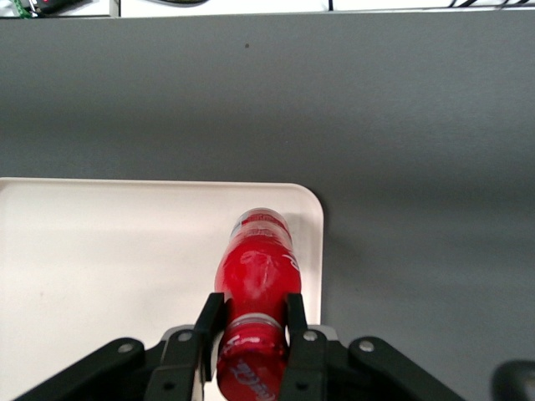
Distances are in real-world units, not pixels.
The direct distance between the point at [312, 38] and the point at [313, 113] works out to 7.9 centimetres.
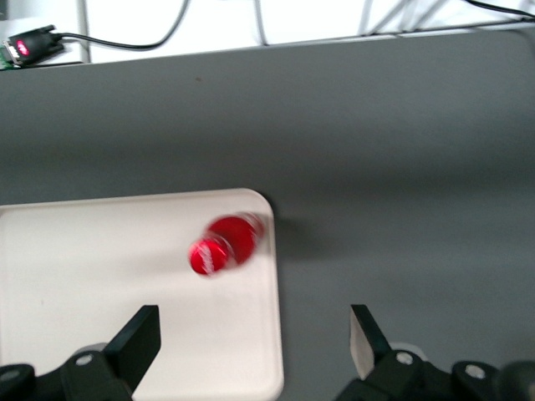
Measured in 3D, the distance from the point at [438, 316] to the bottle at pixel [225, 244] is 29.2 centimetres.
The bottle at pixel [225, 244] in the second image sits 31.2 centimetres from the camera.
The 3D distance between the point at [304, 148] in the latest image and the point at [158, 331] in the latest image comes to 31.4 centimetres.
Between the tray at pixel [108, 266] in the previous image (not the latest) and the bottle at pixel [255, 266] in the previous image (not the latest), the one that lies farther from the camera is the tray.
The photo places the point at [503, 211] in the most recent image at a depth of 40.6 centimetres.
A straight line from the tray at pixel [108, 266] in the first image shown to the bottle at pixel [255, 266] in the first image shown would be 25.9 centimetres long.
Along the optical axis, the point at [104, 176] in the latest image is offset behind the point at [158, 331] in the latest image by 27.8 centimetres.
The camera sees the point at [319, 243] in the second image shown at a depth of 41.1 centimetres.
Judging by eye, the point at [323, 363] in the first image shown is 9.3 centimetres from the camera.
